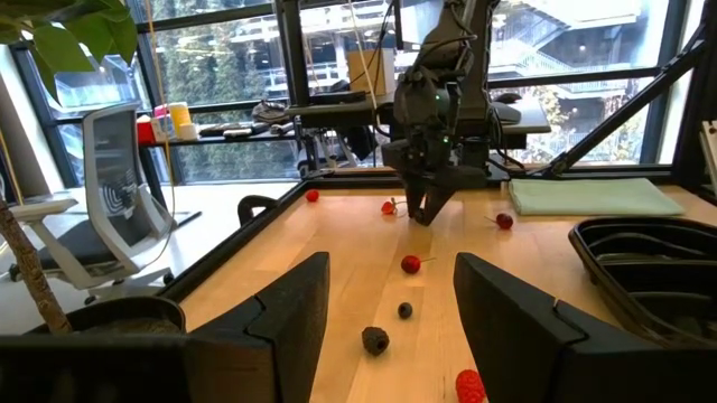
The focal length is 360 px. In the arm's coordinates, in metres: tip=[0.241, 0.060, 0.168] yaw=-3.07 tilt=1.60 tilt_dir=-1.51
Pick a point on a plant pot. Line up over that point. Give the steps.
Plant pot: at (152, 309)
Where the gripper would land: below the picture
Offset right in the picture ~ -0.181 m
Offset up in the picture ~ 0.142 m
Picture right, in the arm's axes = (cos(yaw), sin(yaw)) = (cos(-3.07), sin(-3.07)) = (-0.997, -0.072)
Picture up, in the arm's axes = (-sin(yaw), cos(yaw)) = (0.072, -0.997)
Move = offset right * picture right + offset up * picture up = -0.181 * (-0.997, -0.072) + 0.142 * (0.072, -0.997) = (0.191, -0.129) m
Target = tip + move = (0.241, 0.060) + (0.191, -0.129) = (0.432, -0.069) m
Length of the move = sqrt(0.191**2 + (-0.129)**2) = 0.230 m
Lined up already (within 0.02 m)? 0.230 >= 0.02, so no
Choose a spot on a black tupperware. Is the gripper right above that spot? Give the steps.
Black tupperware: at (629, 266)
Where the gripper would land: below the picture
Offset right in the picture ~ 0.257 m
Offset up in the picture ~ 0.237 m
Picture right, in the arm's axes = (cos(yaw), sin(yaw)) = (cos(-3.07), sin(-3.07)) = (-0.997, -0.072)
Picture up, in the arm's axes = (-sin(yaw), cos(yaw)) = (0.072, -0.997)
Move = offset right * picture right + offset up * picture up = 0.257 * (-0.997, -0.072) + 0.237 * (0.072, -0.997) = (-0.239, -0.255) m
Target = tip + move = (0.241, 0.060) + (-0.239, -0.255) = (0.002, -0.195) m
Length of the move = sqrt((-0.239)**2 + (-0.255)**2) = 0.349 m
Lined up (within 0.02 m)? 0.349 >= 0.02, so no
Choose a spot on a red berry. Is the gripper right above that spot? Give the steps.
Red berry: at (411, 262)
Where the gripper would land: below the picture
Offset right in the picture ~ 0.042 m
Offset up in the picture ~ 0.336 m
Picture right, in the arm's axes = (cos(yaw), sin(yaw)) = (cos(-3.07), sin(-3.07)) = (-0.997, -0.072)
Picture up, in the arm's axes = (-sin(yaw), cos(yaw)) = (0.072, -0.997)
Move = offset right * picture right + offset up * picture up = 0.042 * (-0.997, -0.072) + 0.336 * (0.072, -0.997) = (-0.018, -0.338) m
Target = tip + move = (0.241, 0.060) + (-0.018, -0.338) = (0.223, -0.278) m
Length of the move = sqrt((-0.018)**2 + (-0.338)**2) = 0.338 m
Lined up (within 0.02 m)? 0.338 >= 0.02, so no
